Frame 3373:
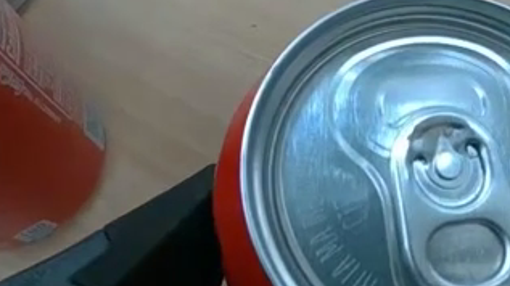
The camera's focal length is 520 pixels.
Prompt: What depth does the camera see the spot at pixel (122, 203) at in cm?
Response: 21 cm.

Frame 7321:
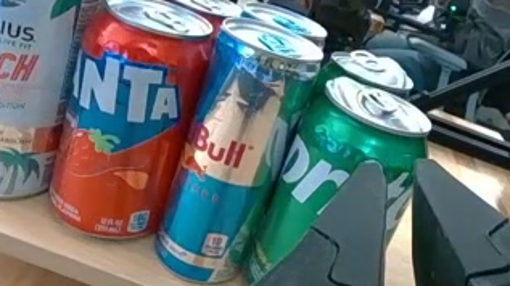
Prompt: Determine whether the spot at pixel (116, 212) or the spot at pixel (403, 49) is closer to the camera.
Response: The spot at pixel (116, 212).

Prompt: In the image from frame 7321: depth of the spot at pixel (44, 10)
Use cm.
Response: 26 cm.

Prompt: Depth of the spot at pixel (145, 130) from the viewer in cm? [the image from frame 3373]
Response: 21 cm.

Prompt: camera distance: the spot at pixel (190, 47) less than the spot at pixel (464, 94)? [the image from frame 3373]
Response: No.

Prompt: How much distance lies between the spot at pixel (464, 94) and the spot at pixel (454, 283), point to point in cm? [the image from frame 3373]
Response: 3 cm.

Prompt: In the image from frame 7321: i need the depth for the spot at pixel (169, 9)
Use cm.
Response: 28 cm.

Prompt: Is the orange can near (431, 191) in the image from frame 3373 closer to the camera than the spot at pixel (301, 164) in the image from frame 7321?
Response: Yes.

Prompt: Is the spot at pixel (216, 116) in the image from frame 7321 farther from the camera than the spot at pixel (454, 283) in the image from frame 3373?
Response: Yes.

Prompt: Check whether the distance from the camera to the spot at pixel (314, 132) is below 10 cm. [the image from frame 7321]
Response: No.

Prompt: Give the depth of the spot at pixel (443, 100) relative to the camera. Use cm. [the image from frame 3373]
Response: 8 cm.

